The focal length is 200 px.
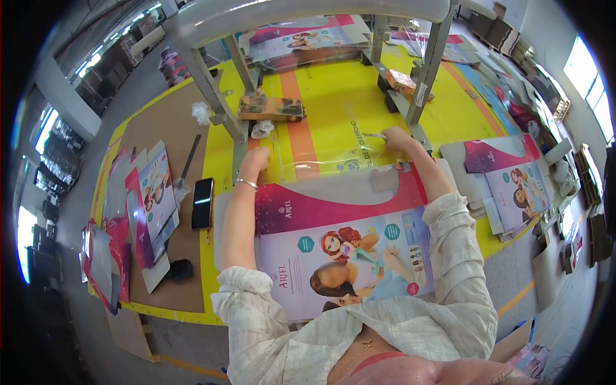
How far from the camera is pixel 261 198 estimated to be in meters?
0.46

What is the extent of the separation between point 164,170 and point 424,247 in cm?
87.8

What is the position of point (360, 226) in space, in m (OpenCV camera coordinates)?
(0.094, 0.079, 0.419)

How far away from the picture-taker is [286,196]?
1.507 feet

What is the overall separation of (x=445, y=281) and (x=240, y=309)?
0.31 m

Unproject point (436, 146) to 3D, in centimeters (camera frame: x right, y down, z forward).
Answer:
(40.4, -14.8, 57.6)

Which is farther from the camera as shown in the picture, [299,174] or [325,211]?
[299,174]

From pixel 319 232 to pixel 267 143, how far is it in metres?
0.34

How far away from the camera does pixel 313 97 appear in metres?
0.68

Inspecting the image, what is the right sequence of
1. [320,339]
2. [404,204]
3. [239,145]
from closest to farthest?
1. [320,339]
2. [404,204]
3. [239,145]

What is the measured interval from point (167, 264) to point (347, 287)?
506mm

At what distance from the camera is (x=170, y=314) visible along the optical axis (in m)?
0.39

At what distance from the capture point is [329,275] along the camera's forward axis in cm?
38.1

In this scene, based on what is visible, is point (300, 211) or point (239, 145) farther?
point (239, 145)

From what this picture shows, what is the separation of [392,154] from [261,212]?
0.39 meters

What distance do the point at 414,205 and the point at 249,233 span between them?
0.36 meters

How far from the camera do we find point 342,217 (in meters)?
0.43

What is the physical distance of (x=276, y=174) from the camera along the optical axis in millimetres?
549

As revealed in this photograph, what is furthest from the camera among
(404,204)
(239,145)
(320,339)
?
(239,145)

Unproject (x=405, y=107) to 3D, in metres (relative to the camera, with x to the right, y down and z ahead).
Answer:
(0.277, -0.259, 0.542)

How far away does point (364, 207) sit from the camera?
43.3 centimetres

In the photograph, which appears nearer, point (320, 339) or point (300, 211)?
point (320, 339)

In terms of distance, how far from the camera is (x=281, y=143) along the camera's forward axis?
0.60m
